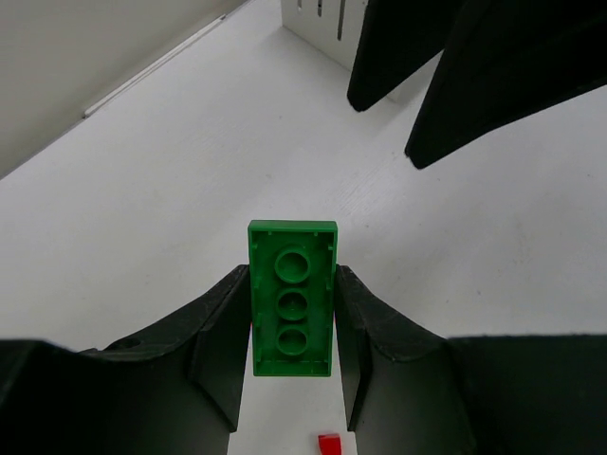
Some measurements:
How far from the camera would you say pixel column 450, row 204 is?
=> 40.8 cm
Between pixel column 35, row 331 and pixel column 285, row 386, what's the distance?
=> 25.2 cm
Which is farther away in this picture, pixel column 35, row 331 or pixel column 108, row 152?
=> pixel column 108, row 152
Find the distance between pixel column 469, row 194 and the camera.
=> 41.2 cm
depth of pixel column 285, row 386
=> 34.8 cm
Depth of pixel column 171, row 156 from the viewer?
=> 42.4 cm
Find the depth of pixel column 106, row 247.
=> 38.9 cm
